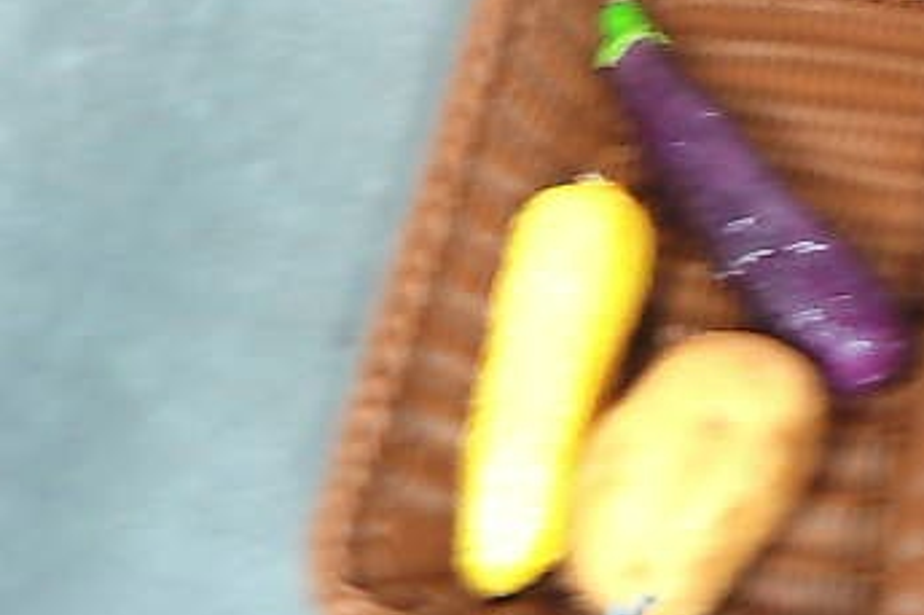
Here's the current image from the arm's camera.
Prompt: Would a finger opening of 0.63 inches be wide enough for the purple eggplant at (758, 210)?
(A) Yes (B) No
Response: B

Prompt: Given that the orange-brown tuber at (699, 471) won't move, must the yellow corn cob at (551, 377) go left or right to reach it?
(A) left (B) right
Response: B

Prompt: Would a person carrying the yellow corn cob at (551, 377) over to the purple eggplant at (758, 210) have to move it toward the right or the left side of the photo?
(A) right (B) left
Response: A

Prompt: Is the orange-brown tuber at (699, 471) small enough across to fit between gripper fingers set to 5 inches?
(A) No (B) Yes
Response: B

